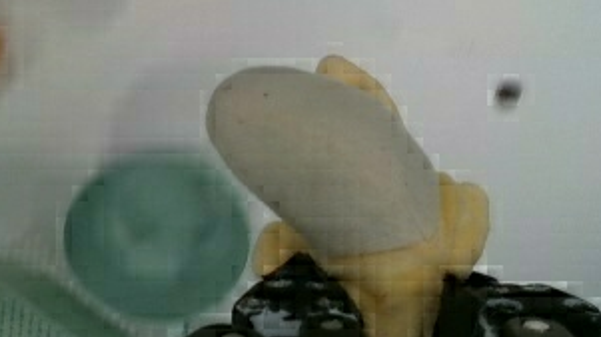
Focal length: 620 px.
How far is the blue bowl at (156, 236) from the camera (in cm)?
46.8
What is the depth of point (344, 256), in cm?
16.5
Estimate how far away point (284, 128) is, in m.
0.166
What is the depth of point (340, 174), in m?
0.162
